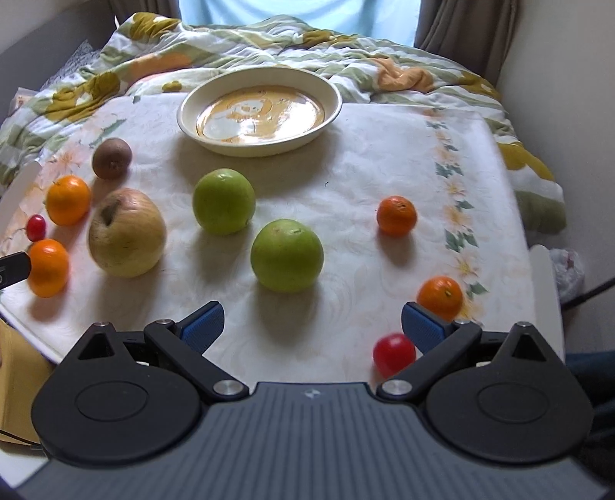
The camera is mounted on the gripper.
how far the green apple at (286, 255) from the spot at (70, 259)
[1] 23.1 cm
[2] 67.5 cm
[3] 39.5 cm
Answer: [1]
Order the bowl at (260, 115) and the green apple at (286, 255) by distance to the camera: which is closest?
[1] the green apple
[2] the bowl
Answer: [1]
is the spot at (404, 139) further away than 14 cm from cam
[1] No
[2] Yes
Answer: [2]
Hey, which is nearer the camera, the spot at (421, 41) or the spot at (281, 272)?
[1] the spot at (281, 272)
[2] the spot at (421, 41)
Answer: [1]
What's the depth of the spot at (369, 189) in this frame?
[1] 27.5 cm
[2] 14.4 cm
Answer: [1]
